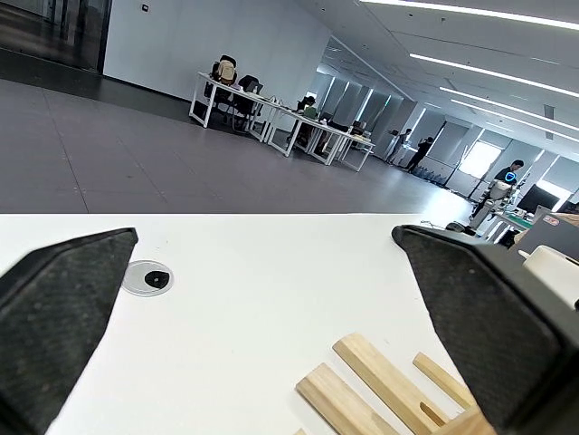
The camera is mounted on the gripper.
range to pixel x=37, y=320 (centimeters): 5.3
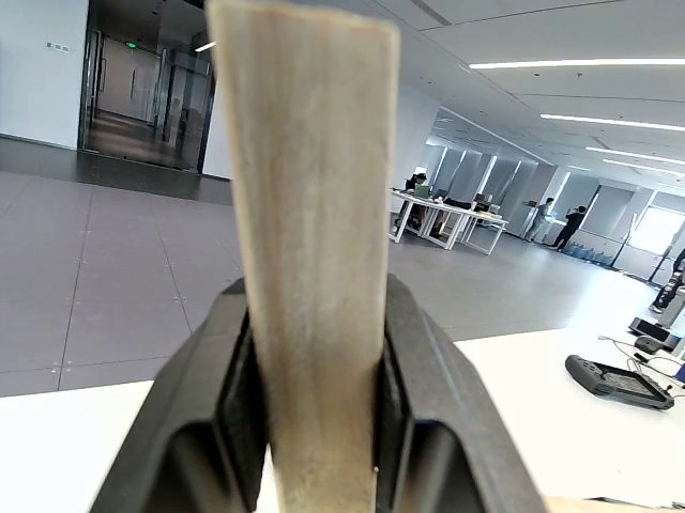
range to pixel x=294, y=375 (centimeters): 6.3
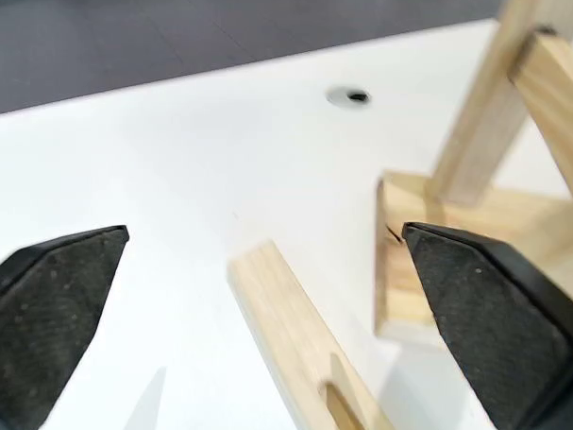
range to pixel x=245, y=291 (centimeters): 20.0
